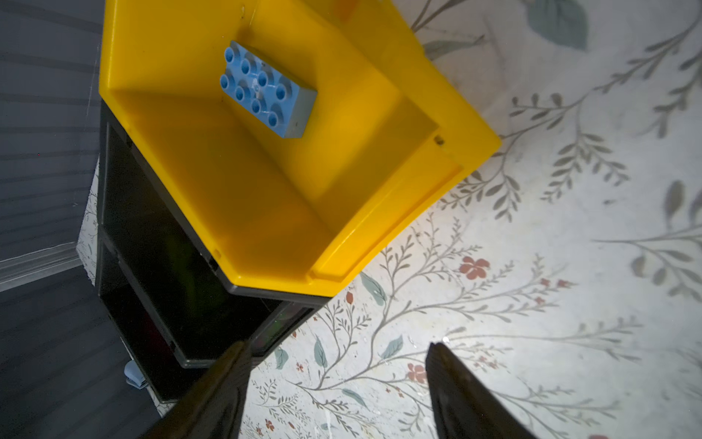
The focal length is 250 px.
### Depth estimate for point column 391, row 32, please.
66 millimeters

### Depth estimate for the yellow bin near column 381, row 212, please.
120 millimeters

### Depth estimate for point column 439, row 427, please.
87 millimeters

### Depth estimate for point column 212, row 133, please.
167 millimeters

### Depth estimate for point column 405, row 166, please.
105 millimeters

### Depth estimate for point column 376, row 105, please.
145 millimeters

